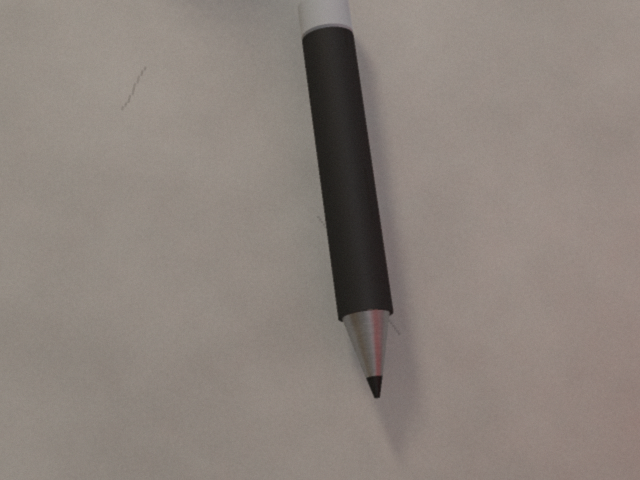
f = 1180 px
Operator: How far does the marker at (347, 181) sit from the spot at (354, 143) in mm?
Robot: 12
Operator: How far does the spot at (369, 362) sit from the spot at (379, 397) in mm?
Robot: 10
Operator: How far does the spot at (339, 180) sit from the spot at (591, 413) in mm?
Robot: 95
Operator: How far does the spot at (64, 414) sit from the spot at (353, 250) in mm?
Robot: 89
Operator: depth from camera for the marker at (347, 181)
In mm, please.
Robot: 324
